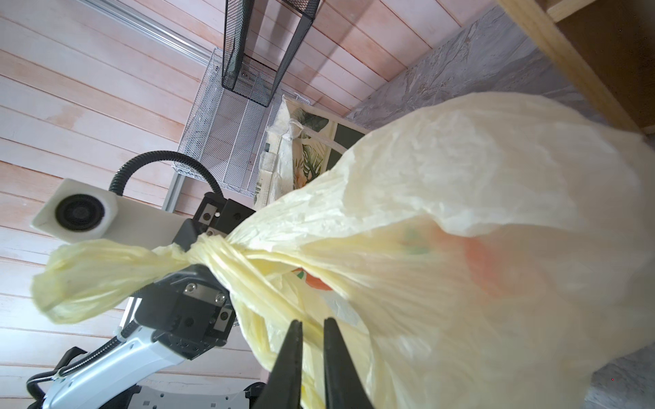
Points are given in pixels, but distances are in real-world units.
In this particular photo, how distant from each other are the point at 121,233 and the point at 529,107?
222 millimetres

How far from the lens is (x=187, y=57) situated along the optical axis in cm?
71.2

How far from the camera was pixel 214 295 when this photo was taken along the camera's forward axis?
0.163m

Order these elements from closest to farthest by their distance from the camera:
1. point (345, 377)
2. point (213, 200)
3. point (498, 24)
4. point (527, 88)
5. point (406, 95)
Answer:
1. point (345, 377)
2. point (213, 200)
3. point (527, 88)
4. point (498, 24)
5. point (406, 95)

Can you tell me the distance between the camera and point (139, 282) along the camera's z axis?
0.098 meters

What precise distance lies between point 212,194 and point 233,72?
47.7 cm

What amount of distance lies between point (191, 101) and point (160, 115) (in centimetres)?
9.8

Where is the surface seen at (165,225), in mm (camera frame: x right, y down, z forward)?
(-109, 18, 171)

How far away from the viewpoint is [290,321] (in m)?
0.093

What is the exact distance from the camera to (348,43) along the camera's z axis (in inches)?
21.91

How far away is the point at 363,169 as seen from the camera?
8.5 cm

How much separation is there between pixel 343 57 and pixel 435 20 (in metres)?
0.221

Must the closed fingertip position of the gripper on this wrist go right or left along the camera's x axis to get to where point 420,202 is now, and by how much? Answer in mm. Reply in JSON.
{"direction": "right", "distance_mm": 36}

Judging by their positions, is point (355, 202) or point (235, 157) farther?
point (235, 157)

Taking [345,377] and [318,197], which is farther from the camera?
[318,197]

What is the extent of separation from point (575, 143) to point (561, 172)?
0.010 metres

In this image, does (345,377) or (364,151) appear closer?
(345,377)

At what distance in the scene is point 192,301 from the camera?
16.3 centimetres

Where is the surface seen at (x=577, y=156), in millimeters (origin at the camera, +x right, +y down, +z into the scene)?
(79, -12, 68)

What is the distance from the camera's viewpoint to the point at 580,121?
7.2cm

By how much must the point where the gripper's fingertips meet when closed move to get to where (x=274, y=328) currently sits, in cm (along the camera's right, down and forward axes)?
(-1.5, 0.1, 0.4)

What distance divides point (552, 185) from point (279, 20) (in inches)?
25.40

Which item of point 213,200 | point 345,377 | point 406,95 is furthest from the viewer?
point 406,95

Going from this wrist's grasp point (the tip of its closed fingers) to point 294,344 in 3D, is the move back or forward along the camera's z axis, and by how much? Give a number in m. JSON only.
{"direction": "back", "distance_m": 0.018}

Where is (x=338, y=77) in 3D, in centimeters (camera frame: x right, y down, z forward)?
(7.7, -33.7, 66.6)

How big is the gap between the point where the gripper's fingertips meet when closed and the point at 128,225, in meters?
0.144

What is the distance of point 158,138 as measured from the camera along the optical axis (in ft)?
2.233
